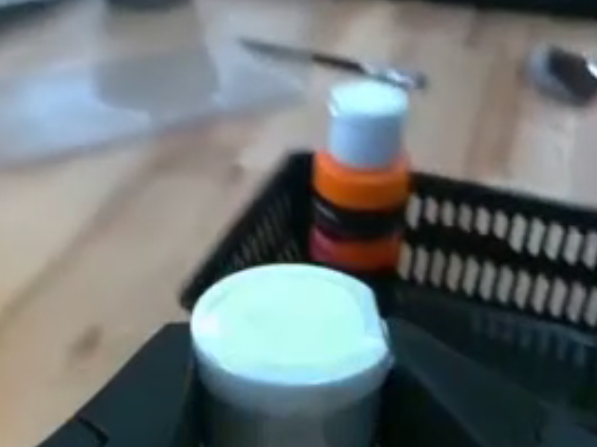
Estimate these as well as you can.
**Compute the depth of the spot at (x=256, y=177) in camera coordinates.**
40.0 centimeters

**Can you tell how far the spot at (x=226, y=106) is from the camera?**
45.2 centimeters

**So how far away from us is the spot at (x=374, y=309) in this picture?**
9.9 centimeters

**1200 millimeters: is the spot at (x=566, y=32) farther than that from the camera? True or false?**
false

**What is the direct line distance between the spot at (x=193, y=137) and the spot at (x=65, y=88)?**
8.4 centimeters

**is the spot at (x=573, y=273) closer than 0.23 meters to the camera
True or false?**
false

